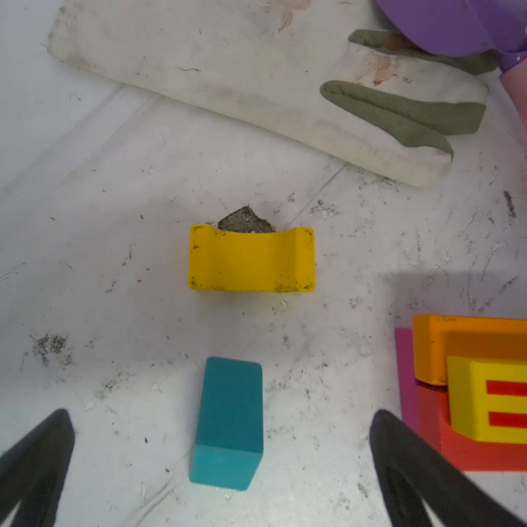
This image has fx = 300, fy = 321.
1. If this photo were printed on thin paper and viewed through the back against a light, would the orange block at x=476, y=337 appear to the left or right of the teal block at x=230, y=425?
Left
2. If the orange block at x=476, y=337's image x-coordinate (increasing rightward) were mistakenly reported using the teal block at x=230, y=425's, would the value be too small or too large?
Too small
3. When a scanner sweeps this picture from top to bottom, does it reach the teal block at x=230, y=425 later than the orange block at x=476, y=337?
Yes
